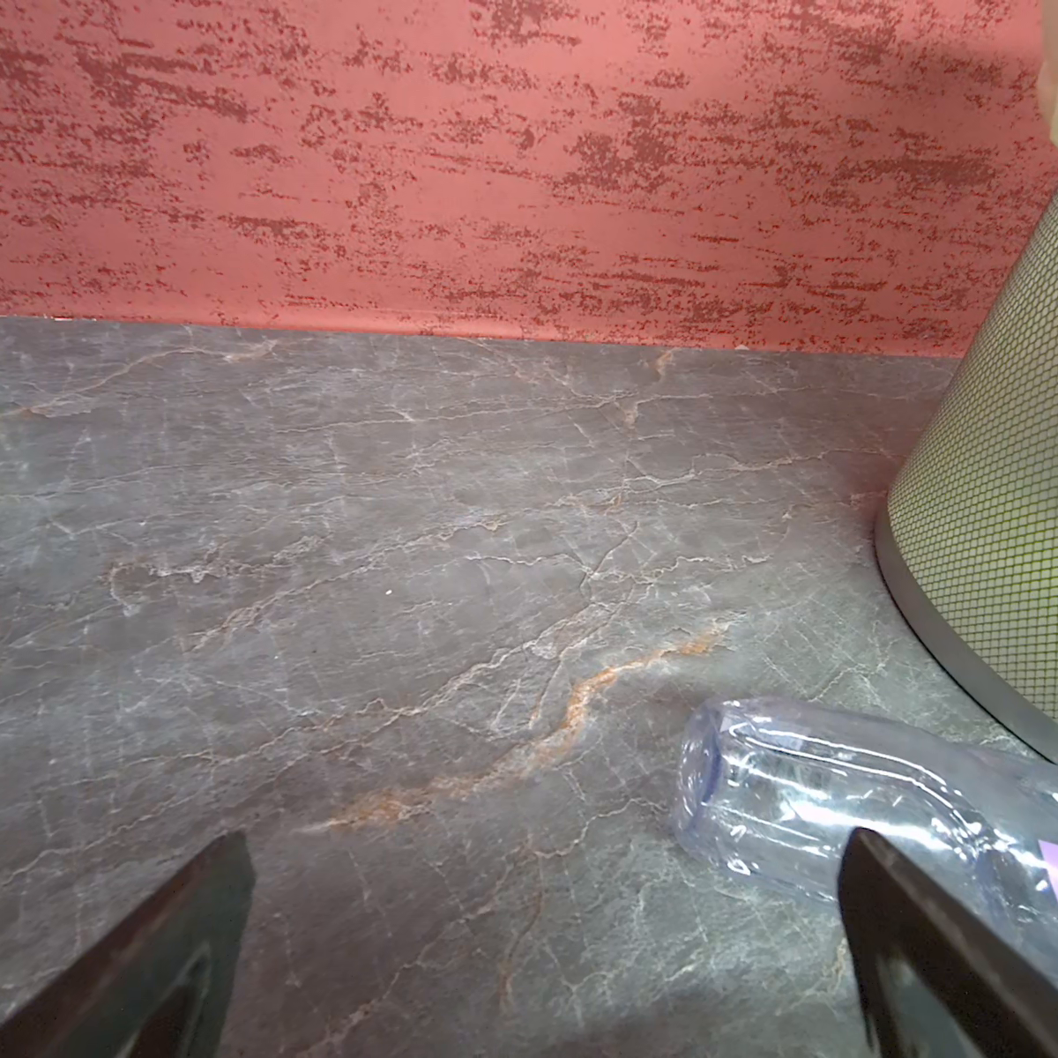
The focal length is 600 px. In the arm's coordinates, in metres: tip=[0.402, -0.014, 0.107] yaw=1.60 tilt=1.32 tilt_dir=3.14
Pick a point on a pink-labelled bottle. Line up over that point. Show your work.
Pink-labelled bottle: at (894, 808)
Spot straight below the gripper: (494, 1026)
Gap right in the image ≈ 0.104 m
Gap up in the image ≈ 0.036 m
Image right, in the arm's axes = (cos(yaw), sin(yaw)) = (cos(1.60), sin(1.60)) = (-0.029, 1.000)
Image up, in the arm's axes = (-sin(yaw), cos(yaw)) = (-1.000, -0.029)
Move = gap right × image right + gap up × image up = 0.104 × (-0.029, 1.000) + 0.036 × (-1.000, -0.029) = (-0.039, 0.103) m
Goal = tip + move = (0.402, -0.014) + (-0.039, 0.103) = (0.363, 0.089) m
Length of the move = √((-0.039)² + 0.103²) = 0.110 m
Lined up already (within 0.02 m)? 0.110 ≥ 0.02, so no
